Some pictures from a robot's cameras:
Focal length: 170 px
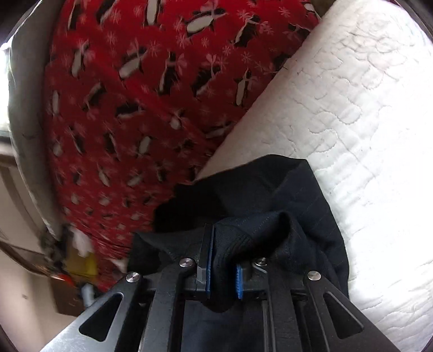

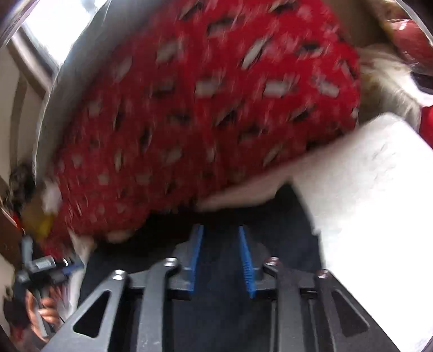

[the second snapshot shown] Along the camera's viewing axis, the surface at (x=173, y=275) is 77 millimeters out.
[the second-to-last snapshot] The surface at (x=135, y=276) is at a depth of 64 millimeters.
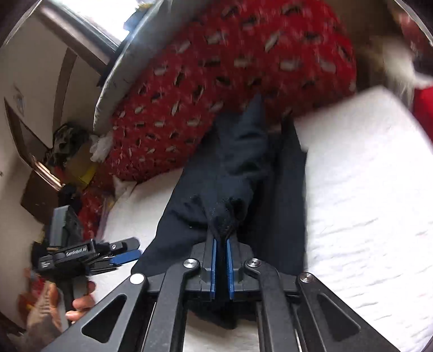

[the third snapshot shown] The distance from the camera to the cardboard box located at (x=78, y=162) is 833 millimeters.
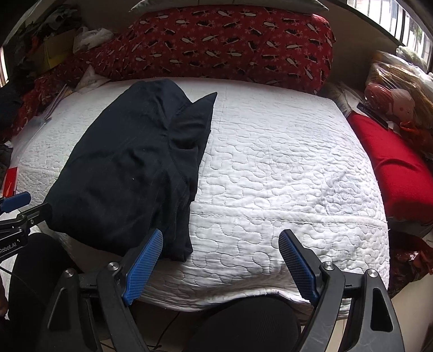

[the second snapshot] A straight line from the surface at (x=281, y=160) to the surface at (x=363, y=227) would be 167 millimeters long.
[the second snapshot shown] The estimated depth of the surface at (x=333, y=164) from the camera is 213 millimeters.
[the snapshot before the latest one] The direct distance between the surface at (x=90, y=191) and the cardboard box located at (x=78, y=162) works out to 205 millimeters.
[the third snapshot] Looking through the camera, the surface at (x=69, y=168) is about 788 millimeters away.
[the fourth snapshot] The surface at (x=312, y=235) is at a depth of 189 millimeters.
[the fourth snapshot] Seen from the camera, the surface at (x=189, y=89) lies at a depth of 451 millimeters.
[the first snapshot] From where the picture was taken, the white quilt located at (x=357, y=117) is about 105 millimeters away.
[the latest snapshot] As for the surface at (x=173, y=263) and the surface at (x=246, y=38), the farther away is the surface at (x=246, y=38).
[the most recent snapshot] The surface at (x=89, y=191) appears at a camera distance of 139 millimeters.
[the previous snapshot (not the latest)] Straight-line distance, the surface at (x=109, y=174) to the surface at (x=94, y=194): 224 millimeters.
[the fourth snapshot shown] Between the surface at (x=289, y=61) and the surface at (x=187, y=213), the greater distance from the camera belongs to the surface at (x=289, y=61).
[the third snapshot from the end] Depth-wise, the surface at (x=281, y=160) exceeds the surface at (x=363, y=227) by 136 millimeters.
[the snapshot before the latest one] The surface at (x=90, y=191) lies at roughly 875 millimeters from the camera.
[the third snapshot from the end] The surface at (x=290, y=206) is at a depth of 217 millimeters.
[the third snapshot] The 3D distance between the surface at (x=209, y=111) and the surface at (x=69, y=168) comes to 985 millimeters.
